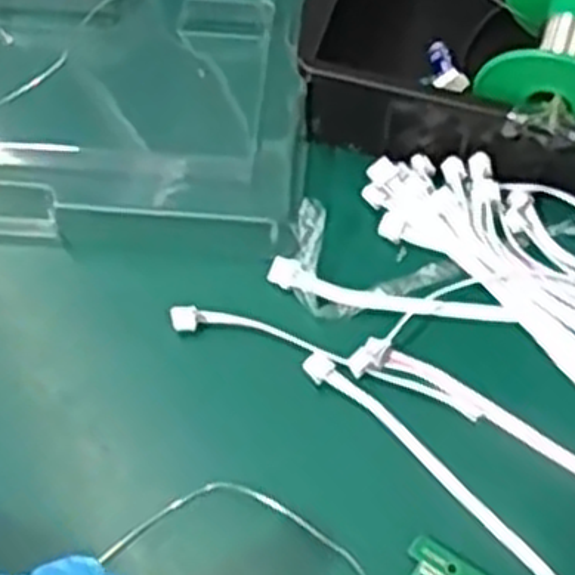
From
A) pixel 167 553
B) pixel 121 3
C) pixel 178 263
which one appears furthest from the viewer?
pixel 121 3

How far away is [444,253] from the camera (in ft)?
1.505

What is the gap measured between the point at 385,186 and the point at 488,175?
47mm

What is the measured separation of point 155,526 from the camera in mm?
408

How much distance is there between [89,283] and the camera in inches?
17.83

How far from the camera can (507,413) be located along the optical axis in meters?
0.426

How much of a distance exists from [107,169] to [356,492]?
0.205 meters

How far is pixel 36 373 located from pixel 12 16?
0.211m

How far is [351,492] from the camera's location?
1.354 ft

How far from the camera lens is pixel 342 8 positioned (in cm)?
55.7

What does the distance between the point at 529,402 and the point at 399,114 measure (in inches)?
5.74

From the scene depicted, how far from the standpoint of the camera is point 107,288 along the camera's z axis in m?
0.451

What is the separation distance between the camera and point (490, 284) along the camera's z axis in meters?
0.445

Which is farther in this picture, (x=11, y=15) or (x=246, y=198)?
(x=11, y=15)

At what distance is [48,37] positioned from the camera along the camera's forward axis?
54.4 centimetres

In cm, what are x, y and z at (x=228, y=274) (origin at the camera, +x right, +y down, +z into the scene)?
(-2.6, -0.6, 45.2)

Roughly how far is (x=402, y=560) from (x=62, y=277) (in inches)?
7.42

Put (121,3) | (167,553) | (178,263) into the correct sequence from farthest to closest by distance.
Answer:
(121,3) → (178,263) → (167,553)

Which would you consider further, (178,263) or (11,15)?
(11,15)

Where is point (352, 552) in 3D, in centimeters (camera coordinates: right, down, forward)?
(2.5, 10.1, 40.1)

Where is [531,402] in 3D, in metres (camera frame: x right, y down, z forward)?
(0.102, 0.048, 0.431)

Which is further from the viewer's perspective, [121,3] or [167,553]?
[121,3]

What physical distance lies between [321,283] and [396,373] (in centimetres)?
5.1
